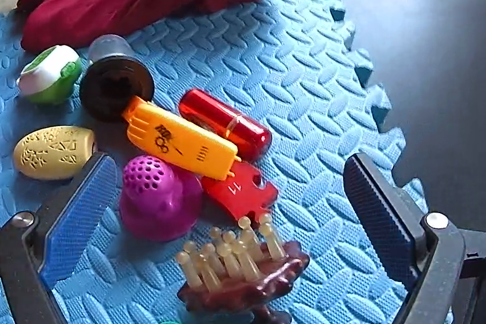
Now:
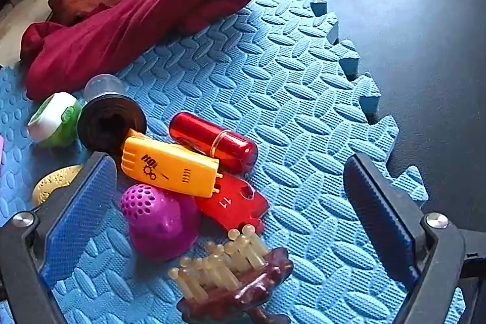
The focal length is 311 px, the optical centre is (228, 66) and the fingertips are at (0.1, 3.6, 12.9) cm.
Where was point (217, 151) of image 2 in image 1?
[231, 134]
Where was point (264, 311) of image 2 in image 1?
[268, 306]
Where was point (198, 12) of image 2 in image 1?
out of view
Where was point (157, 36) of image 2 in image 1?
[172, 8]
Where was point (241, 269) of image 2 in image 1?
[258, 259]
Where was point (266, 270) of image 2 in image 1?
[286, 262]
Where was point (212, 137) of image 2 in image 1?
[226, 119]
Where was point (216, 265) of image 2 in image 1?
[238, 252]
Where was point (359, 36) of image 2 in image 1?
[374, 48]
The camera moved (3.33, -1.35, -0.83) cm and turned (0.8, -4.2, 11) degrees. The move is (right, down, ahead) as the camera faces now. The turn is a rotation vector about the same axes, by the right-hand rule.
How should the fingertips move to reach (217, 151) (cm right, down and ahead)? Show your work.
In image 1: (231, 134)
Lens distortion: small
With the camera's turn undone = (231, 134) rotated by (-0.8, 4.2, -11) degrees = (267, 135)
Parallax in x = 267 - 217 = 50 px
Pixels from centre = 267 - 228 = 39 px
Depth = (focal length · move right - pixels from centre · move ahead) / parallax = (311 · 3.33 - 39 · (-0.83)) / 50 = (1035.63 - (-32.37)) / 50 = 1068 / 50 = 21.4 cm
Right of the camera ≈ -0.8 cm
Down from the camera ≈ 6.0 cm
From the fingertips = (right, down, depth) - fingertips = (-0.8, 6.0, 21.4) - (0.1, 3.6, 12.9) = (-0.9, 2.4, 8.5) cm
Between the fingers? no
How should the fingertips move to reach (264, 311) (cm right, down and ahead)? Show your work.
In image 1: (268, 306)
Lens distortion: too large to triangulate
Estimated depth ≈ 12.8 cm
Right of the camera ≈ 1.9 cm
Down from the camera ≈ 13.1 cm
From the fingertips = (right, down, depth) - fingertips = (1.9, 13.1, 12.8) - (0.1, 3.6, 12.9) = (1.8, 9.5, -0.1) cm
Between the fingers? no
